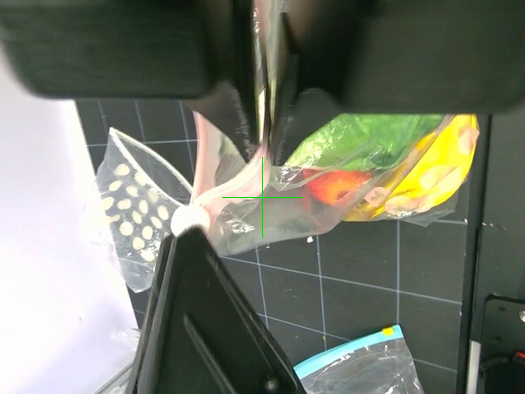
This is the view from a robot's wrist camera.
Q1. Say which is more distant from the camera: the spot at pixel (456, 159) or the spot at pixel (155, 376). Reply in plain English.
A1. From the camera's viewpoint, the farther of the spot at pixel (456, 159) and the spot at pixel (155, 376) is the spot at pixel (456, 159).

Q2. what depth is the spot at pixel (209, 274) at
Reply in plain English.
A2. The picture puts the spot at pixel (209, 274) at a depth of 0.136 m.

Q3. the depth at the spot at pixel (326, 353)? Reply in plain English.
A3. The picture puts the spot at pixel (326, 353) at a depth of 0.498 m.

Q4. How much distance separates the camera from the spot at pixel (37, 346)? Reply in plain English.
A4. The scene depth at the spot at pixel (37, 346) is 0.646 m.

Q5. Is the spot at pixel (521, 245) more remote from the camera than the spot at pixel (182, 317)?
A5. yes

